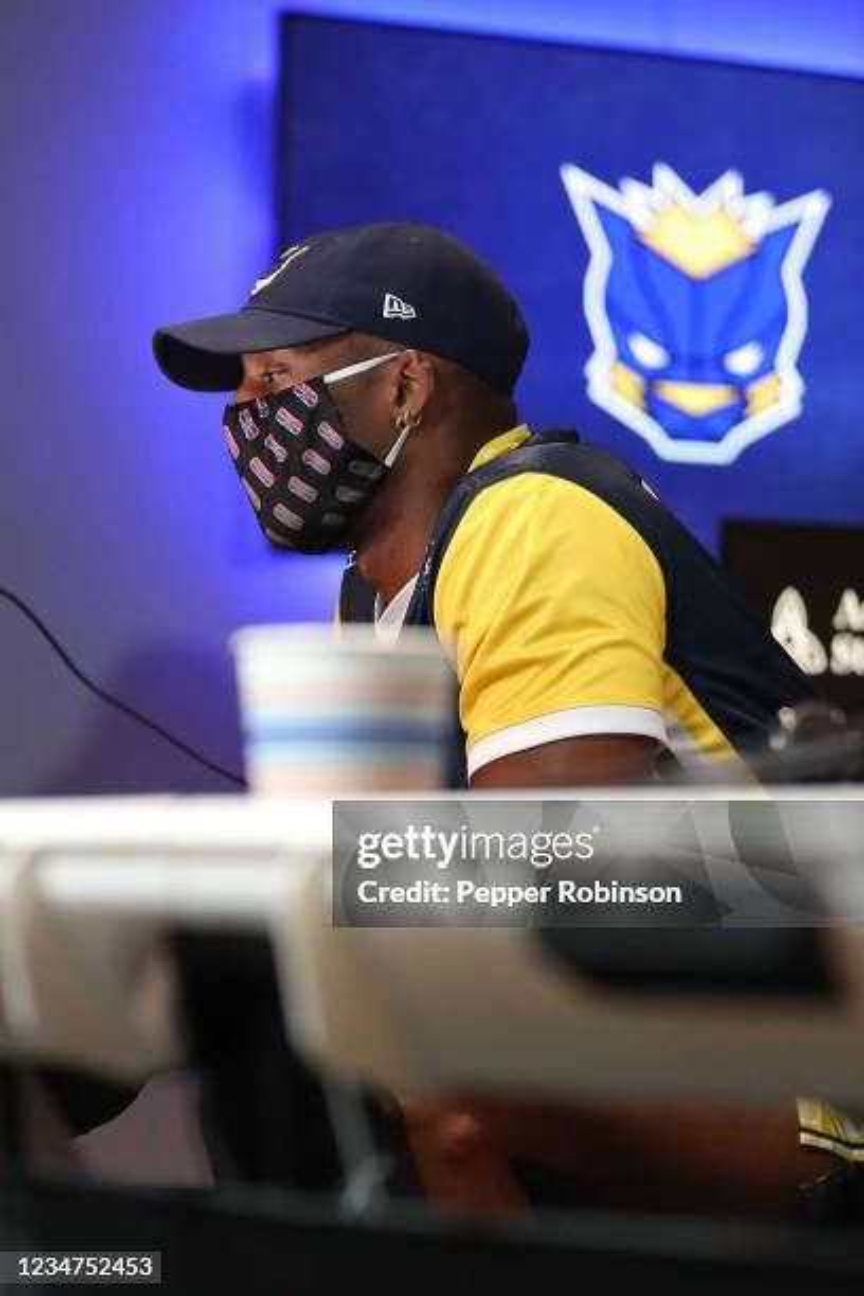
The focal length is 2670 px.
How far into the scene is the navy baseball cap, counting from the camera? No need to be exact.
About 7 ft.

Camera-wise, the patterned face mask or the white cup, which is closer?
The white cup.

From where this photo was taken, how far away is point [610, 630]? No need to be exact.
About 5 ft.

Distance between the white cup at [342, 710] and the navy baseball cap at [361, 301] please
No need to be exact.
About 3 ft.

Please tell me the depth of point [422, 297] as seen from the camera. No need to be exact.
About 7 ft.

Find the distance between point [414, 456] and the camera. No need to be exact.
About 7 ft.

